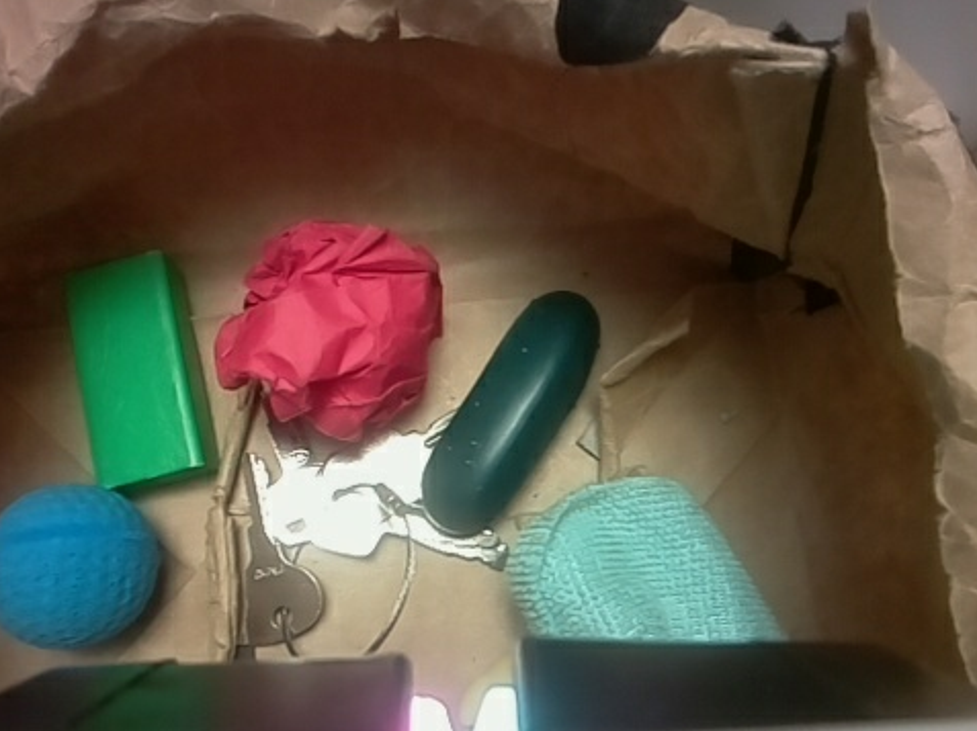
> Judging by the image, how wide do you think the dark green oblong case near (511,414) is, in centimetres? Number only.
2.6
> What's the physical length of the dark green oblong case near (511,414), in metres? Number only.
0.072
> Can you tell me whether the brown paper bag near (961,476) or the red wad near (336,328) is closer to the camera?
brown paper bag
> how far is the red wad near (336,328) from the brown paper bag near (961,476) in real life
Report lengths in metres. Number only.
0.121
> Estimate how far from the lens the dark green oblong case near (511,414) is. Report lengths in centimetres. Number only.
17.4
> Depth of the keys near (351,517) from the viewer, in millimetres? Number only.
190
